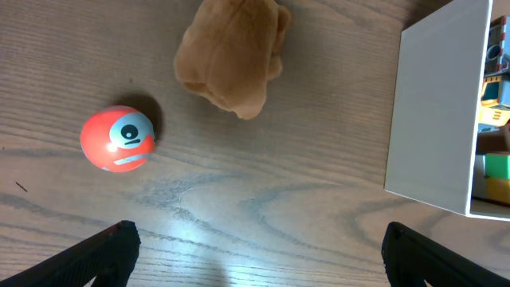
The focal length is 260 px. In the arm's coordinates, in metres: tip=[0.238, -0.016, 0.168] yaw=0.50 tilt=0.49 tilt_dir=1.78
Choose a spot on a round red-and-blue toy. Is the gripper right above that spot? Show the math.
Round red-and-blue toy: pixel (117, 138)
Spot straight below the gripper: (231, 176)
Gap right in the picture ≈ -0.094 m
Gap up in the picture ≈ 0.038 m
Picture right, in the arm's axes = (cos(yaw), sin(yaw)) = (cos(0.50), sin(0.50)) = (0.878, 0.479)
Picture up, in the arm's axes = (-sin(yaw), cos(yaw)) = (-0.479, 0.878)
Move = gap right × picture right + gap up × picture up = -0.094 × (0.878, 0.479) + 0.038 × (-0.479, 0.878) = (-0.101, -0.012) m
Goal = tip + move = (0.238, -0.016) + (-0.101, -0.012) = (0.137, -0.028) m
Length of the move = √((-0.101)² + (-0.012)²) = 0.102 m
Lined up (within 0.02 m)? 0.102 ≥ 0.02, so no
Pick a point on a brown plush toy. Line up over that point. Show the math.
Brown plush toy: pixel (227, 62)
Spot straight below the gripper: (231, 176)
Gap right in the picture ≈ -0.008 m
Gap up in the picture ≈ 0.098 m
Picture right, in the arm's axes = (cos(yaw), sin(yaw)) = (cos(0.50), sin(0.50)) = (0.878, 0.479)
Picture up, in the arm's axes = (-sin(yaw), cos(yaw)) = (-0.479, 0.878)
Move = gap right × picture right + gap up × picture up = -0.008 × (0.878, 0.479) + 0.098 × (-0.479, 0.878) = (-0.054, 0.082) m
Goal = tip + move = (0.238, -0.016) + (-0.054, 0.082) = (0.184, 0.066) m
Length of the move = √((-0.054)² + 0.082²) = 0.098 m
Lined up before the move (within 0.02 m)? 0.098 ≥ 0.02, so no
